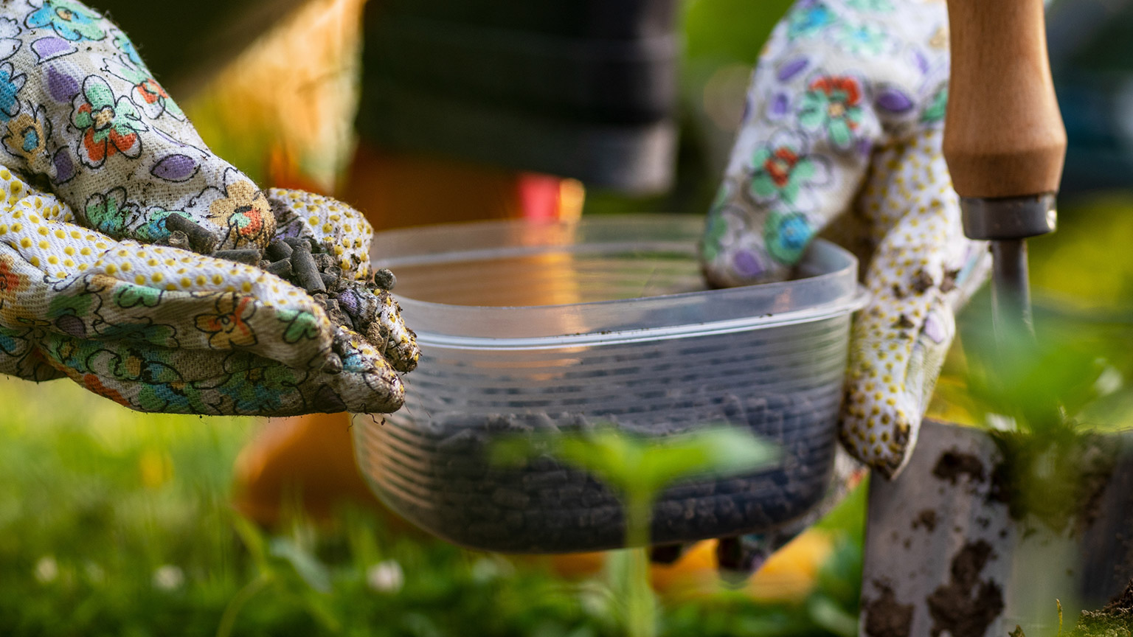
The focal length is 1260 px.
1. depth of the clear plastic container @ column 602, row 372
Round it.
Roughly 36 centimeters
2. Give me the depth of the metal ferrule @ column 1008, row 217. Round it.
Roughly 36 centimeters
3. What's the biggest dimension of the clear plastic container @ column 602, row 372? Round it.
Roughly 14 centimeters
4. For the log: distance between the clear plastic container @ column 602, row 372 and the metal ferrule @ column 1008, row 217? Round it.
Roughly 12 centimeters
